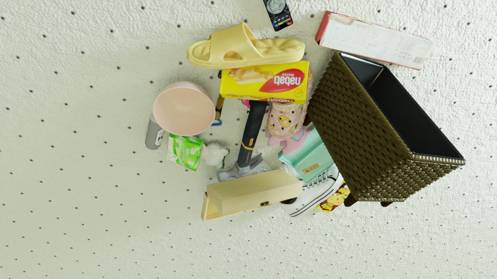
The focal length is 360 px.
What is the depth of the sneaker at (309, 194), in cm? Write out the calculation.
Edges: (281, 207), (341, 174)
Actual span across the view: about 21.6 cm
Apparent span = sqrt((341 - 281)^2 + (207 - 174)^2) = 68 px
Depth = focal length * actual span / apparent span = 360 * 21.6 / 68 = 114.4 cm
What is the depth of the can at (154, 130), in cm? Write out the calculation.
Edges: (153, 116), (146, 146)
Actual span across the view: about 8.5 cm
Apparent span = sqrt((153 - 146)^2 + (146 - 116)^2) = 31 px
Depth = focal length * actual span / apparent span = 360 * 8.5 / 31 = 98.7 cm
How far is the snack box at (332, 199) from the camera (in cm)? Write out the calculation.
Edges: (317, 208), (345, 182)
Actual span across the view: about 13.1 cm
Apparent span = sqrt((345 - 317)^2 + (208 - 182)^2) = 38 px
Depth = focal length * actual span / apparent span = 360 * 13.1 / 38 = 124.1 cm
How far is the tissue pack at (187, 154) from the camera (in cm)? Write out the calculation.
Edges: (194, 135), (194, 171)
Actual span across the view: about 9.9 cm
Apparent span = 171 - 135 = 36 px
Depth = focal length * actual span / apparent span = 360 * 9.9 / 36 = 99.0 cm
